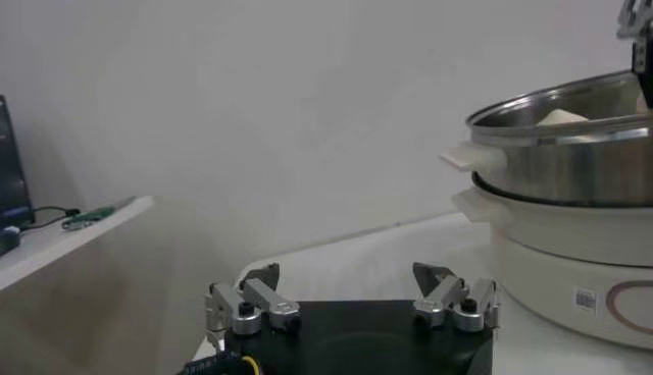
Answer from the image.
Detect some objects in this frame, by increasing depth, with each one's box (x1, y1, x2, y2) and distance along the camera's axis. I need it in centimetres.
1. metal steamer pot: [442, 71, 653, 208]; 26.5 cm
2. white electric cooker: [442, 71, 653, 349]; 29.2 cm
3. white food piece: [537, 109, 588, 126]; 42.0 cm
4. black monitor: [0, 96, 34, 229]; 62.9 cm

